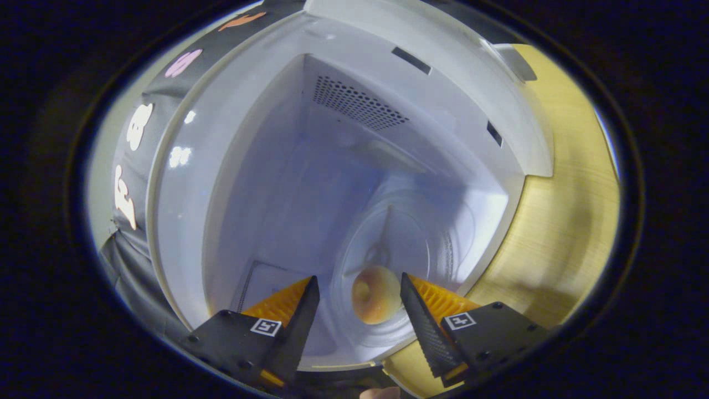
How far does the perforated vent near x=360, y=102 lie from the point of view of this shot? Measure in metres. 0.085
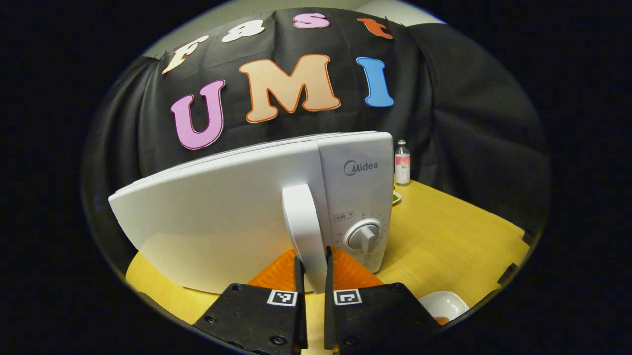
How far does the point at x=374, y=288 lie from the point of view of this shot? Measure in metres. 0.066
